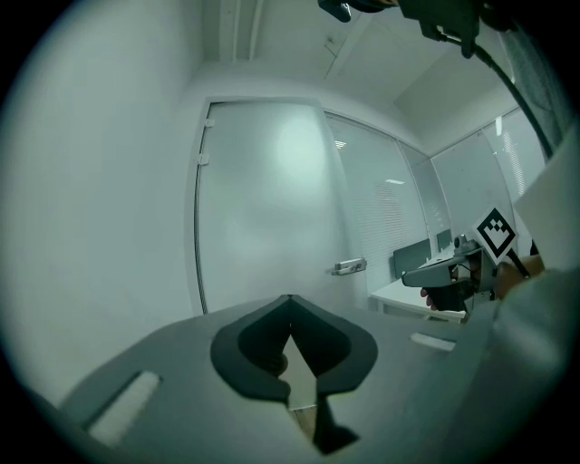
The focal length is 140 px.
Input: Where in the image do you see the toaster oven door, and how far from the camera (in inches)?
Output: No toaster oven door in view, so I can't say.
Input: Estimate how far the surface at [351, 134] lies from the surface at [359, 139] in the physical scene. Tell me briefly.
Output: The distance is about 3.7 inches.
